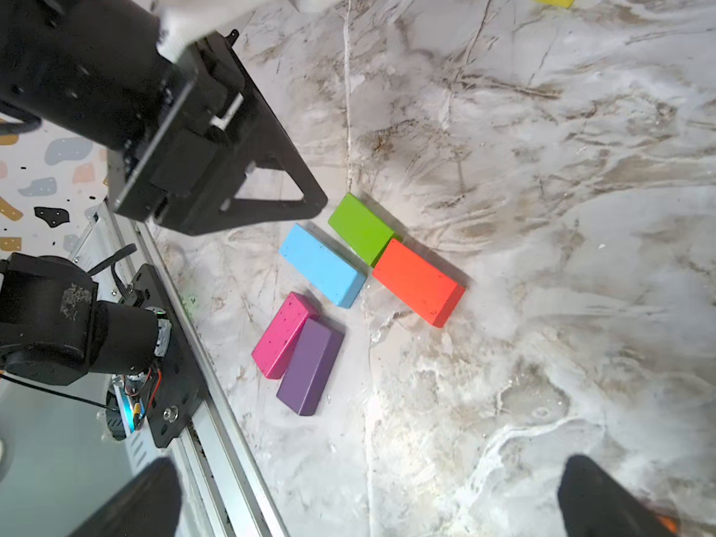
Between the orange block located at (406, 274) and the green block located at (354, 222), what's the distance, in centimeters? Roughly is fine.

6 cm

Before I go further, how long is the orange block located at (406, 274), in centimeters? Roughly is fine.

6 cm

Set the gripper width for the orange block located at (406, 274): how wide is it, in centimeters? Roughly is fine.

3 cm

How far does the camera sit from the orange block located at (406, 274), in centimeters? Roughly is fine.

27 cm

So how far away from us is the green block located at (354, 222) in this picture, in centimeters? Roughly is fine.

31 cm

